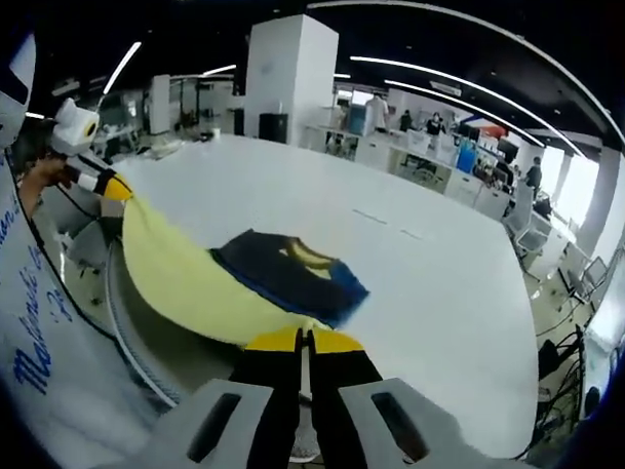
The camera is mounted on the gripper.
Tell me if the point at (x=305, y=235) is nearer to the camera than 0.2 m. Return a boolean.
false
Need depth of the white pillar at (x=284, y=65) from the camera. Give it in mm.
That's 2374 mm.
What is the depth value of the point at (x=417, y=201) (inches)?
Estimated at 35.9 in.
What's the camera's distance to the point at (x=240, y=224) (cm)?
It's about 60.2 cm away.
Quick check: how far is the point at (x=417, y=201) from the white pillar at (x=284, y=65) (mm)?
Roughly 2811 mm.
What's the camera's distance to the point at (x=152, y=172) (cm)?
Its depth is about 89.3 cm.
